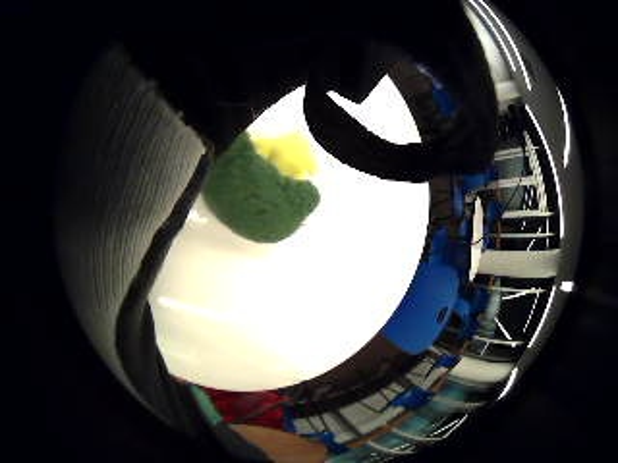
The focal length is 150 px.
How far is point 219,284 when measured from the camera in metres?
0.175

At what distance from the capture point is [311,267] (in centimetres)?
24.3

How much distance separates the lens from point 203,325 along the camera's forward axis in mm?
154

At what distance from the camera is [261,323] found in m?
0.201

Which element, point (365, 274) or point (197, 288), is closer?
point (197, 288)

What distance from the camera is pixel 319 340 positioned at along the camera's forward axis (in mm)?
248

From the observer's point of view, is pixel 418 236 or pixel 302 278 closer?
pixel 302 278

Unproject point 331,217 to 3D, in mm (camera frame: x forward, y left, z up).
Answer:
(258, -31, 10)

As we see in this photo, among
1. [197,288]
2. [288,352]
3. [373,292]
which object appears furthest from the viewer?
[373,292]

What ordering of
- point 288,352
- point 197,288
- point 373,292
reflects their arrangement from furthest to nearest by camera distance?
point 373,292, point 288,352, point 197,288

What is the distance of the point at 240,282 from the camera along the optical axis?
7.52 inches

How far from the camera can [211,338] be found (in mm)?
156

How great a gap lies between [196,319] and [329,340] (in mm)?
260

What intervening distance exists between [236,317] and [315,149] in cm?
30.7

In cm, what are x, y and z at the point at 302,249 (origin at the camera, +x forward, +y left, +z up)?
(23.6, 1.9, -4.4)

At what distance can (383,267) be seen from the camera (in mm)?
324

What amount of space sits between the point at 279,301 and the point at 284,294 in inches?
0.65

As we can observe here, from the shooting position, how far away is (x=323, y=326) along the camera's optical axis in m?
0.252

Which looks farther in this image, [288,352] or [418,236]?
[418,236]

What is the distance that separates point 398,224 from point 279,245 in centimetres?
30.3

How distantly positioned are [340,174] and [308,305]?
9.76 inches

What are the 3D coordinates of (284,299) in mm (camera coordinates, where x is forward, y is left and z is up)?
(221, 48, -128)

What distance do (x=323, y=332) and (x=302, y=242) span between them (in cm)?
19.8
